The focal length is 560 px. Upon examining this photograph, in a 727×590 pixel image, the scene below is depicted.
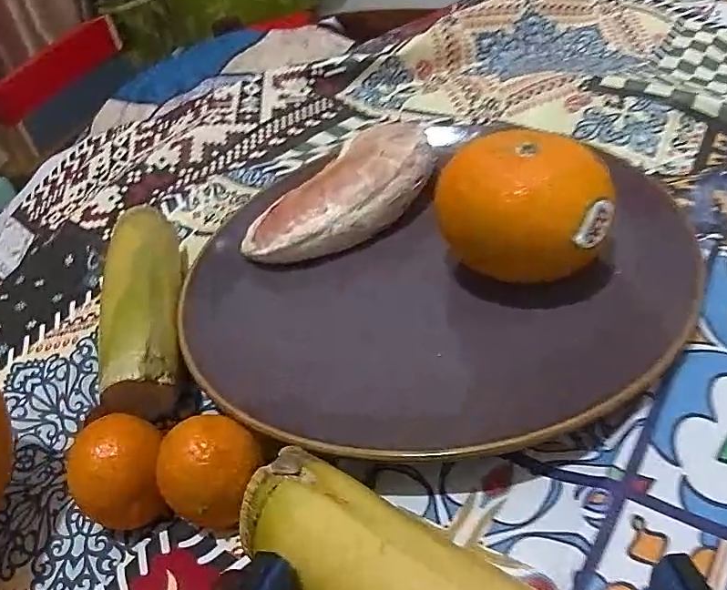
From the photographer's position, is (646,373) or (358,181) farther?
(358,181)

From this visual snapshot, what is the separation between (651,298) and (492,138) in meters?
0.08

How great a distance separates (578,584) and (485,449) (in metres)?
0.04

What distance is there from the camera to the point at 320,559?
0.11 metres

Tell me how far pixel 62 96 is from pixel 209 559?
1126 millimetres

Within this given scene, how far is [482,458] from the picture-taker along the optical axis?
150mm

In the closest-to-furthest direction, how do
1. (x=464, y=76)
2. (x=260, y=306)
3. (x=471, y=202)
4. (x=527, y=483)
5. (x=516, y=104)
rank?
(x=527, y=483) → (x=471, y=202) → (x=260, y=306) → (x=516, y=104) → (x=464, y=76)

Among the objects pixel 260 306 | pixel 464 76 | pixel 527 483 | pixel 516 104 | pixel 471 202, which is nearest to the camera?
pixel 527 483

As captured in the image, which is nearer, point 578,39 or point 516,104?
point 516,104

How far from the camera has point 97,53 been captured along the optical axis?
1.01 m

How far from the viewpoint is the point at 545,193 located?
174 mm

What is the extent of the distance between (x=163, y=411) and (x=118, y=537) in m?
0.04

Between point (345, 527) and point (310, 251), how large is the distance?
0.14 meters

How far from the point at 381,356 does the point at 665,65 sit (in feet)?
1.16

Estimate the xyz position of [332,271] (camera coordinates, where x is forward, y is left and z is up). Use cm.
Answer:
(23.1, 1.3, 1.0)

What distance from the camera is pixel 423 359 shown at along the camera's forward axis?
0.607 feet

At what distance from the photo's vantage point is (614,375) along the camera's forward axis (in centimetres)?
14.6

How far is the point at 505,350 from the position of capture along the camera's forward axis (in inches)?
7.03

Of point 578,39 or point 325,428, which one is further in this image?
point 578,39

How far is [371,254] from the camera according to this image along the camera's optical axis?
0.769 feet

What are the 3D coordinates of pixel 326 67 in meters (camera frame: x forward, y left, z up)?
(0.399, 0.033, 0.171)

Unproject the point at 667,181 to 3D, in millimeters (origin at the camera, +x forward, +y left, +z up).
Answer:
(244, -143, 62)

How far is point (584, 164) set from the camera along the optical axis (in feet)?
0.59
